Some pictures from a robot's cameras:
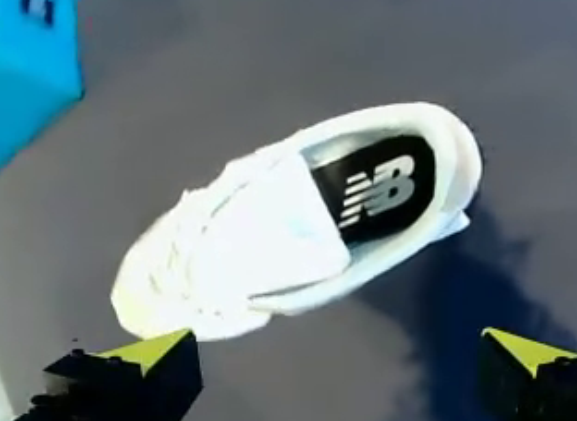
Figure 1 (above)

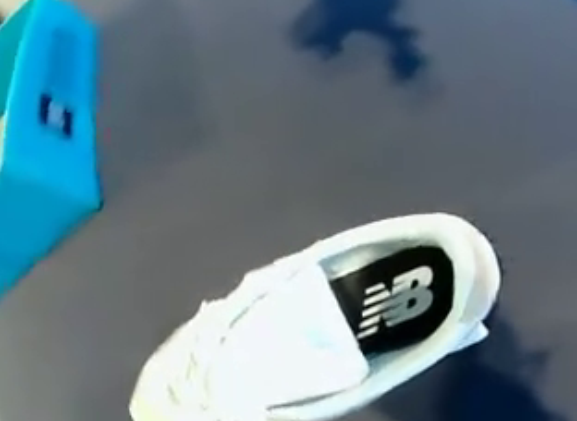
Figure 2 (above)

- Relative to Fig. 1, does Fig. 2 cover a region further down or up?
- up
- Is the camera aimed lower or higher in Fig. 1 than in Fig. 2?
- lower
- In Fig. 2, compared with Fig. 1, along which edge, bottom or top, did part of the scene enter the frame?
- top
